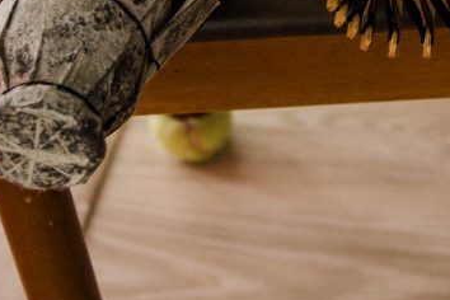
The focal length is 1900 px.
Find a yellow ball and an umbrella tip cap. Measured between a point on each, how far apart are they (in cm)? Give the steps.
Yellow ball: at (192, 135), depth ≈ 153.0 cm
Umbrella tip cap: at (40, 137), depth ≈ 88.4 cm
Offset in the image plane ≈ 8.4 cm
Depth offset = 153.0 - 88.4 = 64.6 cm
Straight-line distance = √(offset in the image plane² + depth offset²) = √(8.4² + 64.6²) = 65.1 cm
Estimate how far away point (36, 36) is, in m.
0.900
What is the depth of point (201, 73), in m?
1.044
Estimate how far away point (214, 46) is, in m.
1.031
